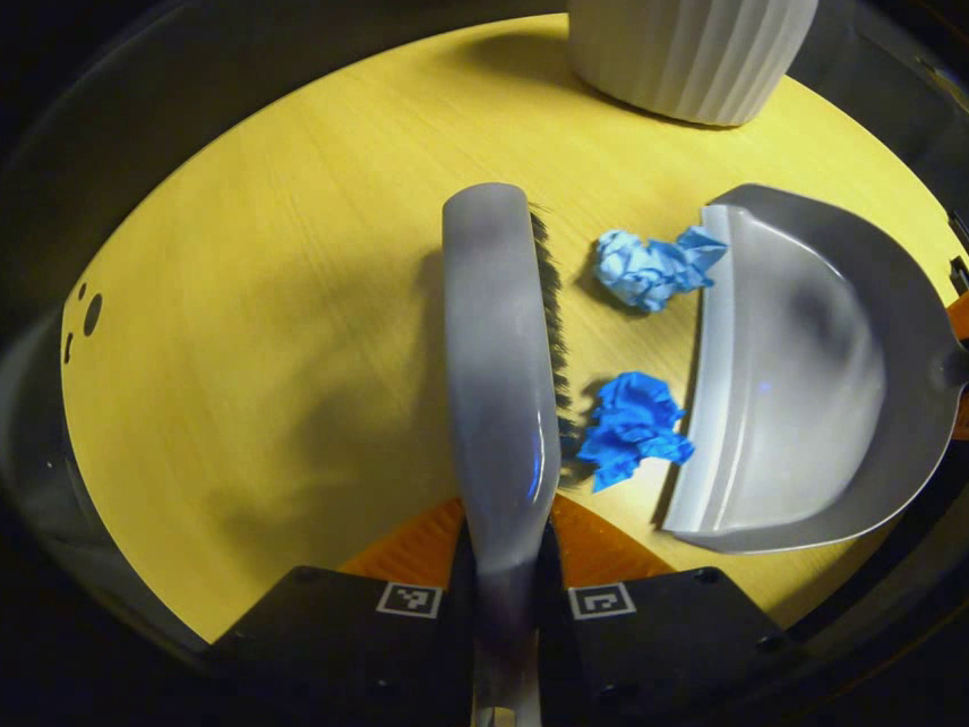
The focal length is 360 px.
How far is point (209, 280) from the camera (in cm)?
18.4
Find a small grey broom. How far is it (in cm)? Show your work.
Position in the image: (496, 348)
Opposite edges: (454, 460), (561, 453)
Size in pixels = √((561 − 454)² + (460 − 453)²) = 107 px
True size ≈ 3.3 cm
Depth = focal length × true size / size in pixels = 360 × 3.3 / 107 = 11.1 cm
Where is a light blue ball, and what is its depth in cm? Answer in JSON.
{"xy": [651, 266], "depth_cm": 14.0}
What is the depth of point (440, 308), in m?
0.171
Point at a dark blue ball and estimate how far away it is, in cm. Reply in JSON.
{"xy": [628, 443], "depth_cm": 12.4}
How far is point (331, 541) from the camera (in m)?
0.130
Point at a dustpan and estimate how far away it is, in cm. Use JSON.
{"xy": [792, 382], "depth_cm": 14.3}
